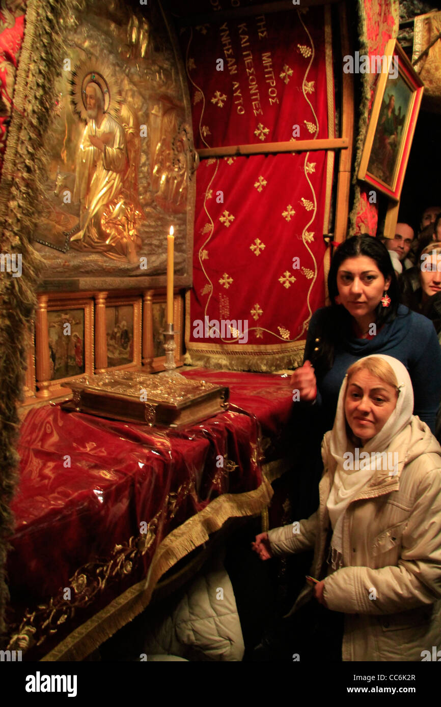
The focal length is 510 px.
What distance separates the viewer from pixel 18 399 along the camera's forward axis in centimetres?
86

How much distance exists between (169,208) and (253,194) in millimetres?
467

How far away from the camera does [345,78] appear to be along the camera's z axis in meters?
2.63

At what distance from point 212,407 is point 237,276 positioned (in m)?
1.16

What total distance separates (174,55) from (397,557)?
2.54m

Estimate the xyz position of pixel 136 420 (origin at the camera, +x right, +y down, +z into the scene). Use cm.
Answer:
(-27, 22, 165)

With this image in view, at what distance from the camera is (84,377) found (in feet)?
6.04

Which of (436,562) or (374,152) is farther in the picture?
(374,152)

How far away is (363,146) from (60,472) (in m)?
2.23

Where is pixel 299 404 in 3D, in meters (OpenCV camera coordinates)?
(0.34, 0.22, 2.18)

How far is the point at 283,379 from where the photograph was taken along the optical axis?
8.41 feet

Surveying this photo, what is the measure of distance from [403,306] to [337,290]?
0.90 feet

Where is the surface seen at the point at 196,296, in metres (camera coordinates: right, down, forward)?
(-0.13, -0.33, 2.90)

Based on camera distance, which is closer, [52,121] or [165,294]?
[52,121]

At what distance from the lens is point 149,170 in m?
2.49

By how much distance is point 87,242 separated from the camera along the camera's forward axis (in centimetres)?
212

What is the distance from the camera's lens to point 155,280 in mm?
2525

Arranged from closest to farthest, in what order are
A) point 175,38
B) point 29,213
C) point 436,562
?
point 29,213 → point 436,562 → point 175,38

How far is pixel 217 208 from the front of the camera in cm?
283

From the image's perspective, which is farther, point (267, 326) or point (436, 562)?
point (267, 326)

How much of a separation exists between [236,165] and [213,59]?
1.79ft

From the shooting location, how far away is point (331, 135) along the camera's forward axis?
2.66 meters

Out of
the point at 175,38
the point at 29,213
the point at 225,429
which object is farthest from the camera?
the point at 175,38
